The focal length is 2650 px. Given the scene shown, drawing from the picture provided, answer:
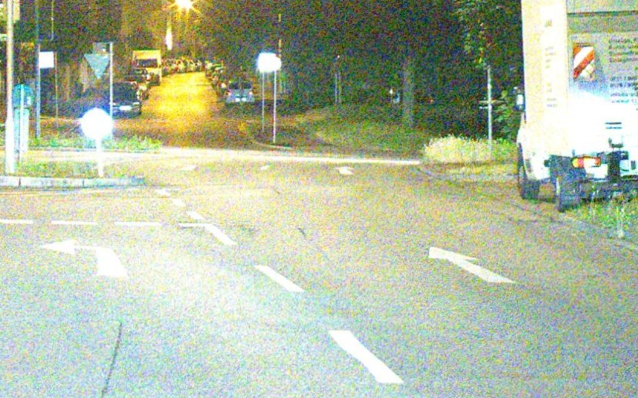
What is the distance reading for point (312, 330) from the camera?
17071 mm

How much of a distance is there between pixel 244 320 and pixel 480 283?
4233mm

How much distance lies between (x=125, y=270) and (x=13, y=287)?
1.94 metres

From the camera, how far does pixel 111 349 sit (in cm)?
1538

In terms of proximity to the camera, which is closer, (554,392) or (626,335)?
(554,392)

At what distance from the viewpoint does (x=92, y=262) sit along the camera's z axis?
22786 millimetres

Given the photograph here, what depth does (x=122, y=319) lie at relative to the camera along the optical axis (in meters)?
17.4

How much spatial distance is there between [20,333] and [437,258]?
8.61 meters

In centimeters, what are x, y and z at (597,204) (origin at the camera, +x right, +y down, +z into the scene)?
(349, 7, 3342)

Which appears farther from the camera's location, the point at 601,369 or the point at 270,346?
the point at 270,346

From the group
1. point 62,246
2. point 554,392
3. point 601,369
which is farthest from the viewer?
point 62,246

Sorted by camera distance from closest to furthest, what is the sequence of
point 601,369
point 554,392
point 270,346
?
point 554,392 → point 601,369 → point 270,346

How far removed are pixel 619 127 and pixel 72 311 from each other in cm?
1475

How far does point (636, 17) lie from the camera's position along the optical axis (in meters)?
31.7

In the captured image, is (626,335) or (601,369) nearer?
(601,369)

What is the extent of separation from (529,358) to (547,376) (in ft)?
3.26

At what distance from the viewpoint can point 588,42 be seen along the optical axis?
104 feet

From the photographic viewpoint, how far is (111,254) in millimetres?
23787

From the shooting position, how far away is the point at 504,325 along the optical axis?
17629 millimetres

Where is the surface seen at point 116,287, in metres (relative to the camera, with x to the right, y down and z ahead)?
(-1.54, 0.67, 20.11)

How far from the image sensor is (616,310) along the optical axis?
18889 millimetres

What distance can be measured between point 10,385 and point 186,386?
907mm

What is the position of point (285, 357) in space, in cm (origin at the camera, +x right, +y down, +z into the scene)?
(-19, 91, 1541)
